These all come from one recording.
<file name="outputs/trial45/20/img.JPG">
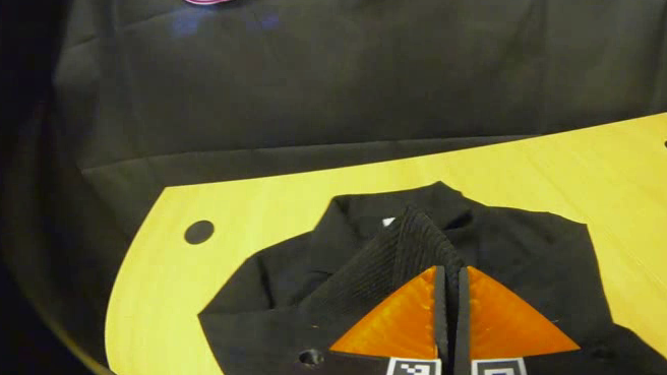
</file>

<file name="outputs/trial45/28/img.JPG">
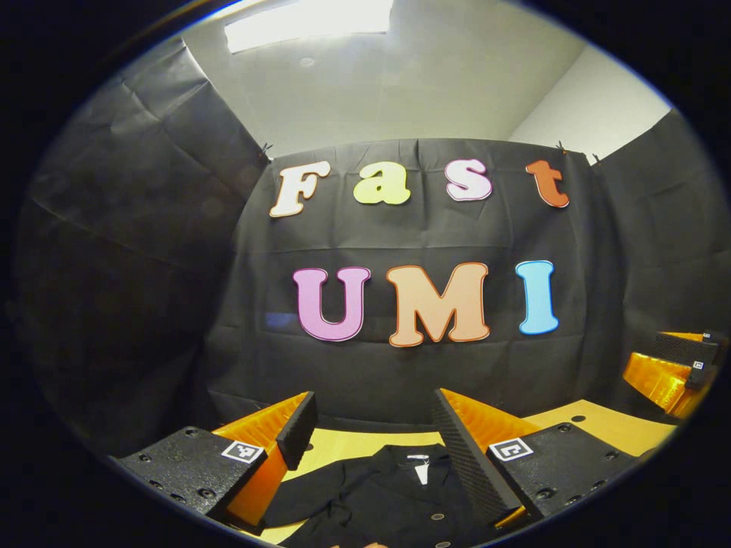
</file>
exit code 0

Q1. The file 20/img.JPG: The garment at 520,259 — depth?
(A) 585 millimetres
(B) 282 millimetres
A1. (B) 282 millimetres

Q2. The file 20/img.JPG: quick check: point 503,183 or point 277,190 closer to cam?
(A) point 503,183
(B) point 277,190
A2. (A) point 503,183

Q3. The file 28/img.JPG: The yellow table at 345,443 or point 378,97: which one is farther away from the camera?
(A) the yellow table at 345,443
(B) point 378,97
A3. (B) point 378,97

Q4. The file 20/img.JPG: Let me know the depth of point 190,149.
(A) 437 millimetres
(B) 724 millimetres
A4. (B) 724 millimetres

